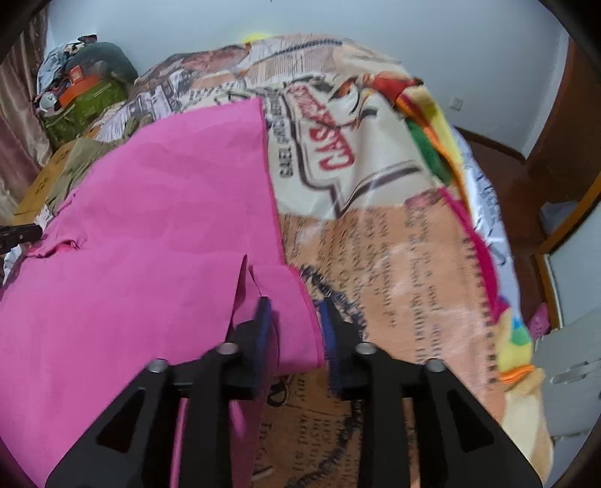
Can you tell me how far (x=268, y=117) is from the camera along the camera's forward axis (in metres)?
0.23

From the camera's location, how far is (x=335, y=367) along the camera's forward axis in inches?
2.93

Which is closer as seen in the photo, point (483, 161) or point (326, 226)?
point (326, 226)

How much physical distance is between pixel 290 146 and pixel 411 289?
17.6 centimetres

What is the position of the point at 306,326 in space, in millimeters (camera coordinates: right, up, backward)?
(7, -41, -119)

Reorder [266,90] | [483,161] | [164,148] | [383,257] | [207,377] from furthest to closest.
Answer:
[483,161]
[266,90]
[164,148]
[383,257]
[207,377]

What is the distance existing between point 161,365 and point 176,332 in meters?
0.04

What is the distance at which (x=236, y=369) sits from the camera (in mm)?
71

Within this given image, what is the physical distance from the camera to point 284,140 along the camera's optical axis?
221 mm

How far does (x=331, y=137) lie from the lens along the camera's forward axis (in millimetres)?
236

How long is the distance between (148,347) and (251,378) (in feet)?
0.23

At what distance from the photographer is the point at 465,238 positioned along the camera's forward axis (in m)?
0.15

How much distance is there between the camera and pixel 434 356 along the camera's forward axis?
116 millimetres

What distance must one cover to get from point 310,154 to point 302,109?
0.09m

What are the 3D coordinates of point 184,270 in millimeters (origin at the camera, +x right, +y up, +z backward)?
(-65, -12, -127)

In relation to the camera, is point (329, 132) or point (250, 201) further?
point (329, 132)

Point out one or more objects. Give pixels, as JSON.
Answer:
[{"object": "pink pants", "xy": [150, 244]}, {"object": "wooden floor", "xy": [500, 165]}]

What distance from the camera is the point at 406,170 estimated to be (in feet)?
0.55
